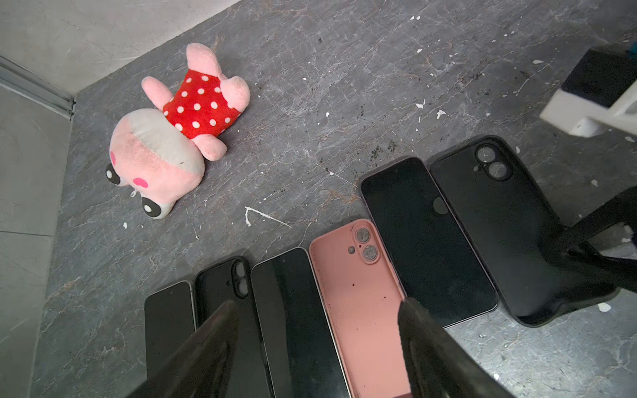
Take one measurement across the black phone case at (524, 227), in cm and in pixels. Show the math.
Physical span ≈ 7.6 cm
Opposite edges: (482, 260), (551, 207)
Apparent span = √((551 - 482)² + (260 - 207)²) = 87 px
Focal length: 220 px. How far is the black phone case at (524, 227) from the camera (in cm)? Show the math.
Distance from the camera = focal length × physical span / apparent span = 220 × 7.6 / 87 = 19.2 cm
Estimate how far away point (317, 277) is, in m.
0.237
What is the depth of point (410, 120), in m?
0.262
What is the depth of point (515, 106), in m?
0.235
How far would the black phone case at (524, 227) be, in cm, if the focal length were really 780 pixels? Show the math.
Distance from the camera = focal length × physical span / apparent span = 780 × 7.6 / 87 = 68.1 cm
